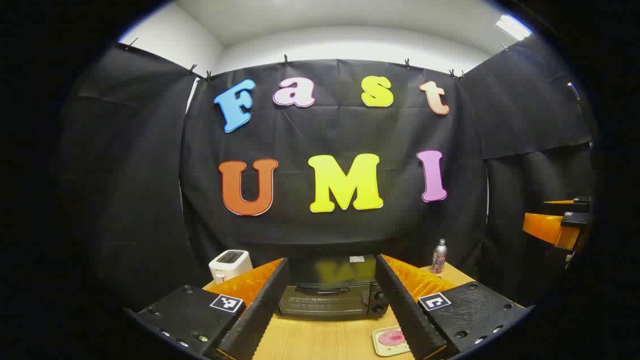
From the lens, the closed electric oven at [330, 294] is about thirty-five centimetres away.
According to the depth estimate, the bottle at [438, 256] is fifty-three centimetres from the camera.
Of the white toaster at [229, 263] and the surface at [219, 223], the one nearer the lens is the white toaster at [229, 263].
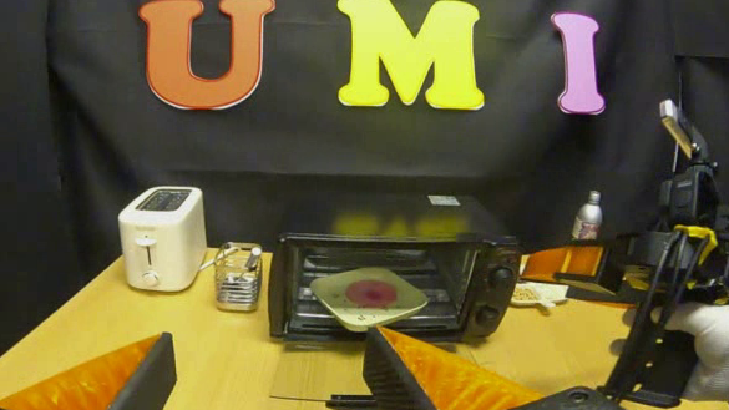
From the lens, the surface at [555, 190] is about ninety-two centimetres away.
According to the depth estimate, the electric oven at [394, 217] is fifty-five centimetres from the camera.
